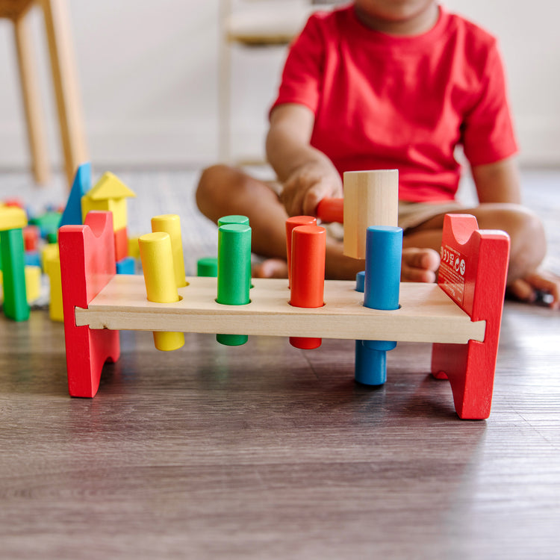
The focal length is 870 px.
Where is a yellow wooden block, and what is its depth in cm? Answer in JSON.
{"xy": [54, 287], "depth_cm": 66.3}
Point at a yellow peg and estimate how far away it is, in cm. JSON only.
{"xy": [160, 281], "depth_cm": 50.3}
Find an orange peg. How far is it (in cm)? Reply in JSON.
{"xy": [308, 273], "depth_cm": 49.8}
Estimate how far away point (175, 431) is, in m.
0.484
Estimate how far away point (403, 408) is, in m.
0.518
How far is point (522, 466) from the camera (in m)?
0.458
